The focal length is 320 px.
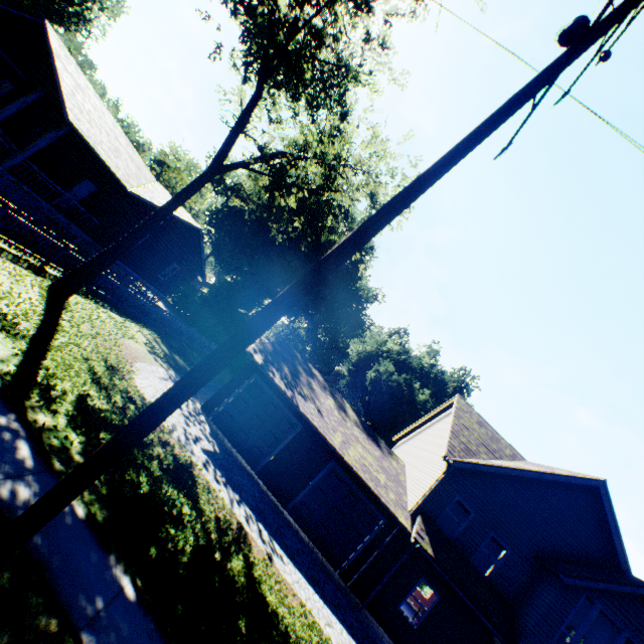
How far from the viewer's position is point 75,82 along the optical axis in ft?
50.6

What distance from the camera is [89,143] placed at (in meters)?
14.3

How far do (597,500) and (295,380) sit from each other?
14970 millimetres

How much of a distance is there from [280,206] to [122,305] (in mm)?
10130

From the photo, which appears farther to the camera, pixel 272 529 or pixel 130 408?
pixel 272 529

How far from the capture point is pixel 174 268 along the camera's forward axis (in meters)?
28.3

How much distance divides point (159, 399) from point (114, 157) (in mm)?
19085

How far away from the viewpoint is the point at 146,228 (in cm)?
1218

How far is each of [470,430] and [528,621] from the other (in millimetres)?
7930

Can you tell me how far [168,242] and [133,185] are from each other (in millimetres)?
5220

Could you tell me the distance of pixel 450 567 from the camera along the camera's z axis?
42.9 feet

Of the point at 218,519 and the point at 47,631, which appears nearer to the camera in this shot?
the point at 47,631

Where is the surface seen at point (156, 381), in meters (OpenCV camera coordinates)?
(-6.73, 2.43, 13.09)

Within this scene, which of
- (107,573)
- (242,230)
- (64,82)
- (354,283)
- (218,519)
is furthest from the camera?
(354,283)

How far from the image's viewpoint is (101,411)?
802 cm

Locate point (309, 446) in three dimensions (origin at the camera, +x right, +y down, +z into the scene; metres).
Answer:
(-0.59, 5.84, 15.13)

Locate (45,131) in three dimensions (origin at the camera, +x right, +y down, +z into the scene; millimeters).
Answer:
(-18644, -12871, 21734)

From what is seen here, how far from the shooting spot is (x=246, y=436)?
601 inches

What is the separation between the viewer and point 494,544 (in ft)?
75.2

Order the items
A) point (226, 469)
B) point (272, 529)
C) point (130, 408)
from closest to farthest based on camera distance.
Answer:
1. point (130, 408)
2. point (272, 529)
3. point (226, 469)

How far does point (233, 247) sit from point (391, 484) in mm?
31196

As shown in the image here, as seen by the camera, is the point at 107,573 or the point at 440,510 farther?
the point at 440,510

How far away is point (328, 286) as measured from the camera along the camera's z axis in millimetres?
46438
